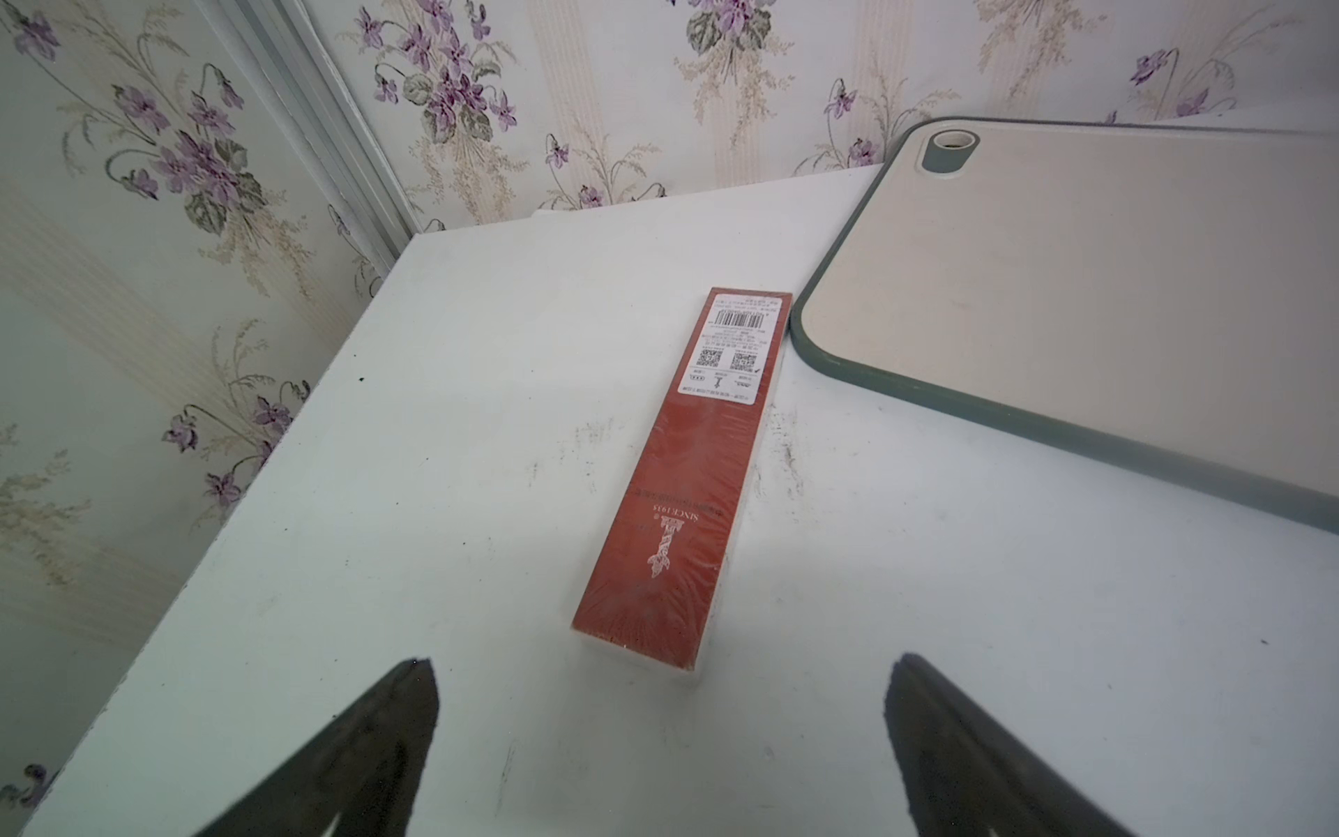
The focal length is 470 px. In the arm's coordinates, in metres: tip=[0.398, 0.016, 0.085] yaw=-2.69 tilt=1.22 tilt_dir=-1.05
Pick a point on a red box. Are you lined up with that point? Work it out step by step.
Red box: at (648, 600)
Going straight down, the gripper lands at: (704, 749)
Error right in the picture: about -0.018 m
Error up in the picture: about 0.044 m
Picture right, in the arm's axes = (cos(yaw), sin(yaw)) = (cos(-2.69), sin(-2.69)) = (-0.900, -0.436)
Picture up, in the arm's axes = (-sin(yaw), cos(yaw)) = (0.436, -0.900)
Move = error right * picture right + error up * picture up = -0.018 * (-0.900, -0.436) + 0.044 * (0.436, -0.900) = (0.035, -0.032) m
Goal = tip + move = (0.398, 0.016) + (0.035, -0.032) = (0.433, -0.016) m
Length of the move = sqrt(0.035^2 + (-0.032)^2) = 0.047 m
Lined up (within 0.02 m)? 0.047 >= 0.02, so no
